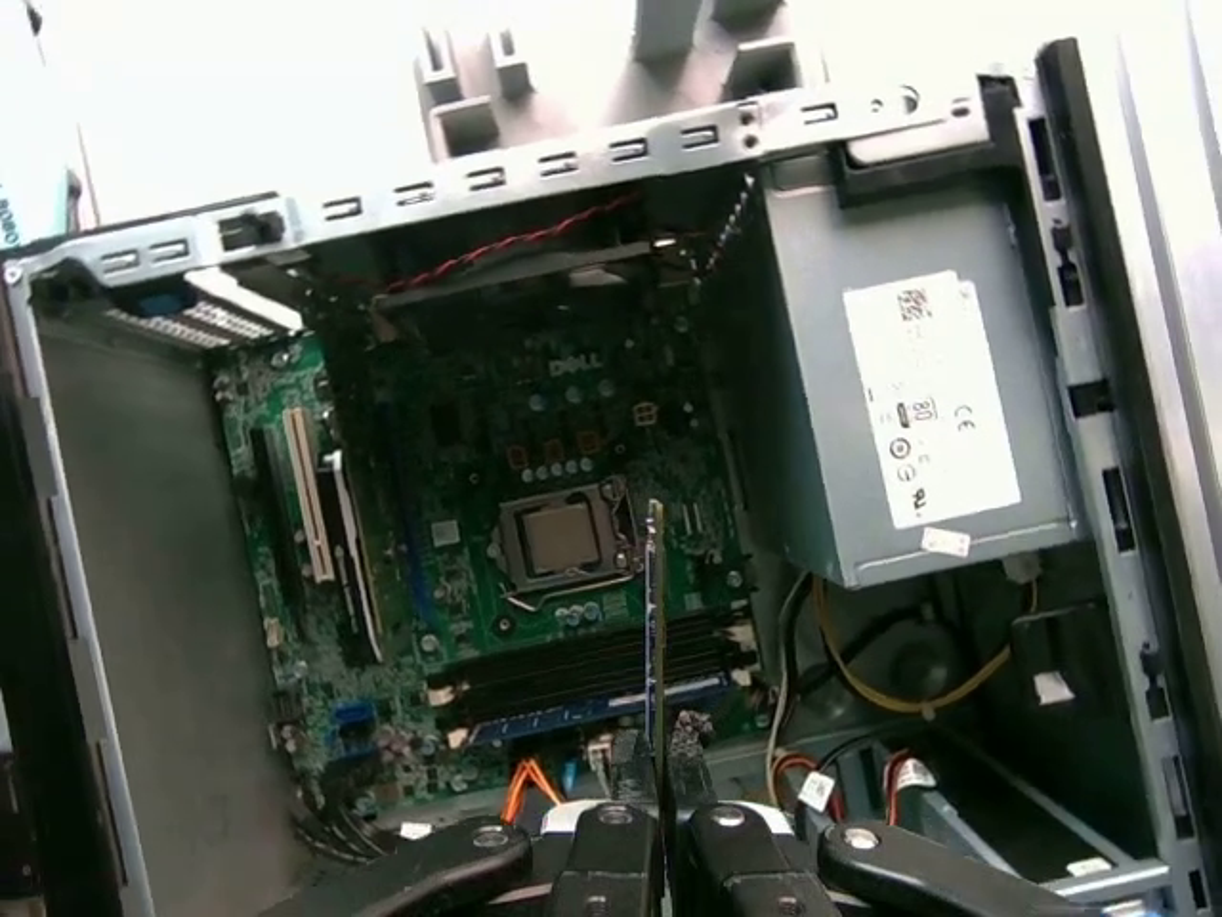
**Any idea how wide the CPU socket at (569, 535) is? [m] No need to be exact. Digits only.**
0.05

**The length of the CPU socket at (569, 535) is what? [m] No need to be exact. Digits only.**
0.07

**Looking at this photo, what's the depth of the CPU socket at (569, 535)? [m] No need to be exact. Digits only.**
0.38

